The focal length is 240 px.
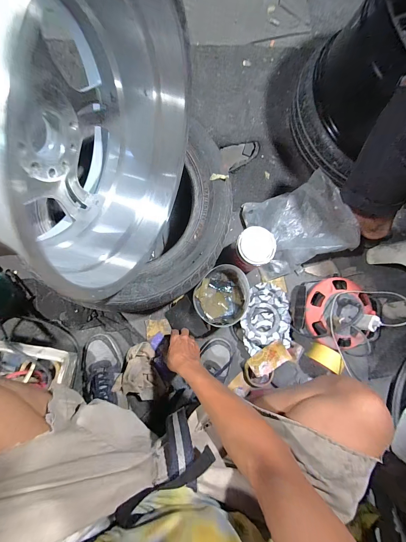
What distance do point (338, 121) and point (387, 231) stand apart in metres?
0.355

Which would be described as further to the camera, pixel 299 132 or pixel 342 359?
pixel 299 132

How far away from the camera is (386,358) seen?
2.498ft

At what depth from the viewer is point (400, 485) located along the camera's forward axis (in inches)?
18.00

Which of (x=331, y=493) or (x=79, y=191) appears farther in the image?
(x=79, y=191)

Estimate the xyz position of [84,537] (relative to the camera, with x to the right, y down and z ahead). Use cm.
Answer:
(-15.0, 33.7, 30.8)

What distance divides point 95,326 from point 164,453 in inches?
16.15

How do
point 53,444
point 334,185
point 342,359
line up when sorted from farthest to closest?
point 334,185 → point 342,359 → point 53,444

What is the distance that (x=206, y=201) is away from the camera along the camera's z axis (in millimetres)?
602

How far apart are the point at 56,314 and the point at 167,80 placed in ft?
2.094

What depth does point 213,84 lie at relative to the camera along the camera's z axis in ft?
2.658

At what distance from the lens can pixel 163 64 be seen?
0.440m

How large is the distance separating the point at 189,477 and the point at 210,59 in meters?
1.107

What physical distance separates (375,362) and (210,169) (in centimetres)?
75.9

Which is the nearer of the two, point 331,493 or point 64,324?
point 331,493

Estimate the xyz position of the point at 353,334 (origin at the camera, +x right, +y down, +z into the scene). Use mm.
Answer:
(416, 176, 673)

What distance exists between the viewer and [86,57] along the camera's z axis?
475 mm

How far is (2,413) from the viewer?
1.018 ft

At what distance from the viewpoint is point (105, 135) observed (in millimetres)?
574

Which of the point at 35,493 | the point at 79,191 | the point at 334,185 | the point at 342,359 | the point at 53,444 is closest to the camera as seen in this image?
the point at 35,493

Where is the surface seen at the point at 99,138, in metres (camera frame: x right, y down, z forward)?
(-0.255, -0.327, 0.600)

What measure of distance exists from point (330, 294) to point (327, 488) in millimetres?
452

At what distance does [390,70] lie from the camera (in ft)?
1.966
